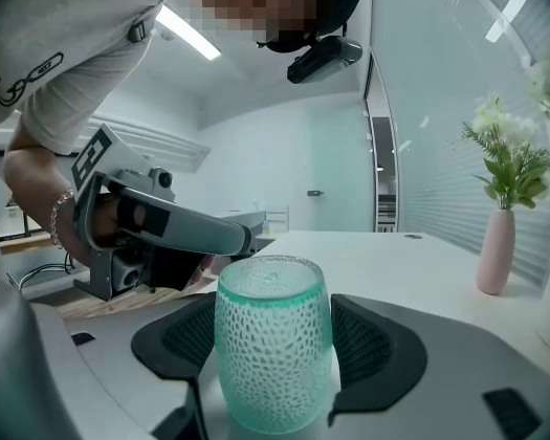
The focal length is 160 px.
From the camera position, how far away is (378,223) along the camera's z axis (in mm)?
2181

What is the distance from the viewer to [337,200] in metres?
2.08

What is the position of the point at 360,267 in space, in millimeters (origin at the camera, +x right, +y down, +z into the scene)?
(186, 103, 312)

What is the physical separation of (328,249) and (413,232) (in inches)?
30.82

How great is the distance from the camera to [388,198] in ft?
6.75

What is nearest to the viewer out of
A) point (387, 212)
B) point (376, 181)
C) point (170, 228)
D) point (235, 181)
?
point (170, 228)

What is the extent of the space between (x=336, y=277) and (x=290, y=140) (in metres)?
2.32

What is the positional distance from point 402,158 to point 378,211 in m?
1.44

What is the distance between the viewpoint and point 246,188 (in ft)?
8.46

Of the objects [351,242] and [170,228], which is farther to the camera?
[351,242]

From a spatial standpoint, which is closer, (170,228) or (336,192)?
(170,228)

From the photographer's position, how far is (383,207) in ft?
6.91

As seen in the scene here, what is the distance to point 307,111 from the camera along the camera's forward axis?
205.9 centimetres

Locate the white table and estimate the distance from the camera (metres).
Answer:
(409,253), 0.352 metres

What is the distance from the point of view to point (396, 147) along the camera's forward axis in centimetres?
97.0

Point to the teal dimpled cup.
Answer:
[272, 344]

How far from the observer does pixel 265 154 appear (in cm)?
238.7

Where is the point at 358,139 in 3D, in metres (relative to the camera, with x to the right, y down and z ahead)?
(1.128, -1.072, 1.850)

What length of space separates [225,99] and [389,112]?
9.575ft
